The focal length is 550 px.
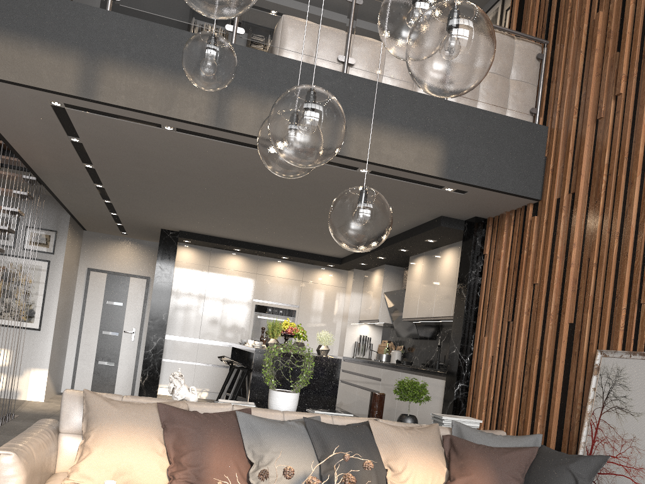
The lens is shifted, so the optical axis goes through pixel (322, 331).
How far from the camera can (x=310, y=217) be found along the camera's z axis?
608 centimetres

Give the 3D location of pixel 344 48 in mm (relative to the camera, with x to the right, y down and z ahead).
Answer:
(163, -2121, 4125)

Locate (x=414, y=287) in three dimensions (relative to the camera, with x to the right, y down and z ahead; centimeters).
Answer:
(114, -55, 681)

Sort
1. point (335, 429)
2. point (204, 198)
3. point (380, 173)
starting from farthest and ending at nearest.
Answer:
point (204, 198) > point (380, 173) > point (335, 429)

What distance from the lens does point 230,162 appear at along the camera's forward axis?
14.8 feet

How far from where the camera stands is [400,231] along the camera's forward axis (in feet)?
20.3

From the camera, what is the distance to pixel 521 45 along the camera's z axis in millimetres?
4490

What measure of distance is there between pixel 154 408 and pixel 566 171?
3.40 meters

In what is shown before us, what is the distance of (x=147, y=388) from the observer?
310 inches

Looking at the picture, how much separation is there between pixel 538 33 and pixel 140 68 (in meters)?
3.40

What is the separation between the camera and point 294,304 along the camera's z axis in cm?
877

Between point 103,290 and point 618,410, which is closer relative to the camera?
point 618,410

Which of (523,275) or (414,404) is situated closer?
(523,275)

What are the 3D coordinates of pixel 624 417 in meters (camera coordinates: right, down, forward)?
(1.80, 0.51, 3.29)

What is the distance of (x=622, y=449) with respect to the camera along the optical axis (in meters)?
3.26

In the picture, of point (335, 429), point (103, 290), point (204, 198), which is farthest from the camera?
point (103, 290)

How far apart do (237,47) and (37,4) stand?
1.26 meters

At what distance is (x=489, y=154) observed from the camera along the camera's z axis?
4329 mm

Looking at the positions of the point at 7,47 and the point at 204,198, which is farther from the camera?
the point at 204,198

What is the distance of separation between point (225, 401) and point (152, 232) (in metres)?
5.34

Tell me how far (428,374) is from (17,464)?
4.12 m

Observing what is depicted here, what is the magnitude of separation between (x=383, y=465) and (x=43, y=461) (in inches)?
72.7

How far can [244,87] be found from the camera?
383cm
